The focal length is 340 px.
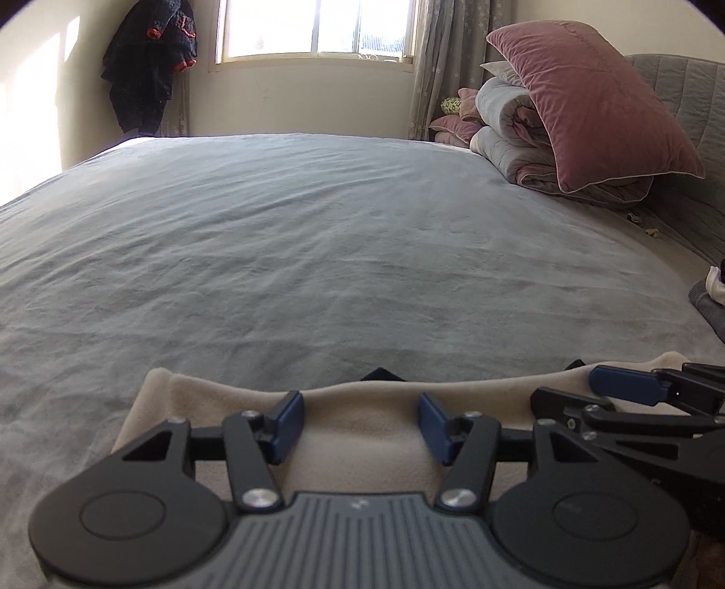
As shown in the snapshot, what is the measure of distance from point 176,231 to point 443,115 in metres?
2.052

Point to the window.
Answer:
(316, 27)

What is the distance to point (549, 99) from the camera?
561mm

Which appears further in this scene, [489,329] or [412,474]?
[489,329]

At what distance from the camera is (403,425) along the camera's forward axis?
14.9cm

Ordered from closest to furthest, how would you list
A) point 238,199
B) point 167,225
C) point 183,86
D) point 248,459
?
point 248,459, point 167,225, point 238,199, point 183,86

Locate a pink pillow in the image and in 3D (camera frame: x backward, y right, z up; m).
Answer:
(589,108), at (-0.493, 0.491, 0.452)

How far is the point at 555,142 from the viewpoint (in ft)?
1.928

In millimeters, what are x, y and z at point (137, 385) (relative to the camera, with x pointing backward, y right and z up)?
(-162, -127, -38)

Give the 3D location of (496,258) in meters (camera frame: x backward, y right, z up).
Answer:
(-0.341, 0.148, 0.067)

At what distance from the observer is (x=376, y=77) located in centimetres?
182.3

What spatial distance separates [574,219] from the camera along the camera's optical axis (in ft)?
1.757

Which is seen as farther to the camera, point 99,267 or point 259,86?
point 259,86

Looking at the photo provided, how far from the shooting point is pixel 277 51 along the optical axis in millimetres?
1741

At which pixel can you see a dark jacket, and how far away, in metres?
(150,68), 1.299 metres

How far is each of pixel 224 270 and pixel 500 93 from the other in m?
0.937

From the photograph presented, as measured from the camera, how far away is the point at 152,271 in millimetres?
264

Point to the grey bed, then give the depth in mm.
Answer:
(316,249), 316 mm

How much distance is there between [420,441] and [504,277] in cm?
22.2

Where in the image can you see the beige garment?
[362, 430]

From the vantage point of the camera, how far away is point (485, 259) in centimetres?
33.6

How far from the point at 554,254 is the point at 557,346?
20.3 cm
